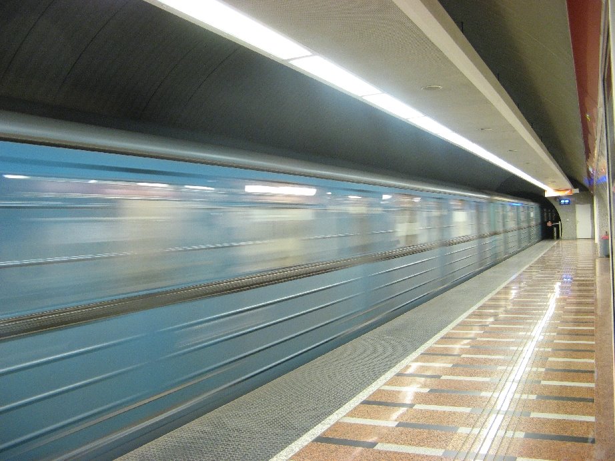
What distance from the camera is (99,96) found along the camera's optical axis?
4.54 meters

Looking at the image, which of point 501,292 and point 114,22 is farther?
point 501,292

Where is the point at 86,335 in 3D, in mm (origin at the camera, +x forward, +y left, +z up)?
(3197, 1248, -595)

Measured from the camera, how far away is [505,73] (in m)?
7.09

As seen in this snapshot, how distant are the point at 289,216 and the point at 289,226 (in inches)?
3.9

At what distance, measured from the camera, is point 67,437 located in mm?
3066

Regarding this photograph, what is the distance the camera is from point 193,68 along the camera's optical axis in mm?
4949

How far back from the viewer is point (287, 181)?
529cm

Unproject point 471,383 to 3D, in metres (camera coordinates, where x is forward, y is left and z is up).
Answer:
(4.90, -1.42, -1.33)

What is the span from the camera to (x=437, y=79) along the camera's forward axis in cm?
473

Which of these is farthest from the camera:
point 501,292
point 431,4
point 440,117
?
point 501,292

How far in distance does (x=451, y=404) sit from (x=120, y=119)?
3.58m

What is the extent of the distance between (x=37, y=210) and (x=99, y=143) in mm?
553

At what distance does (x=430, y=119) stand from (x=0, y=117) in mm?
4834

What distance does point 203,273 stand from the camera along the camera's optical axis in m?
4.12

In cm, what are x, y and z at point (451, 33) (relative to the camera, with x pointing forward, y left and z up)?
(360, -91, 125)

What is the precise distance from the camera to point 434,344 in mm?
6488

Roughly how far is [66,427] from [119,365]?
0.46 m

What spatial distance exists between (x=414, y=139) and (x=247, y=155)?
18.4 ft

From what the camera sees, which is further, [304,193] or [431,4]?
[304,193]

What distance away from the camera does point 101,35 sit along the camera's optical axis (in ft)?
13.2

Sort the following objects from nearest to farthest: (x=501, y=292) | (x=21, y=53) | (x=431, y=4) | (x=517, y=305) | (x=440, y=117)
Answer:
(x=431, y=4)
(x=21, y=53)
(x=440, y=117)
(x=517, y=305)
(x=501, y=292)

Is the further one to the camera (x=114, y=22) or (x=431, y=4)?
(x=114, y=22)
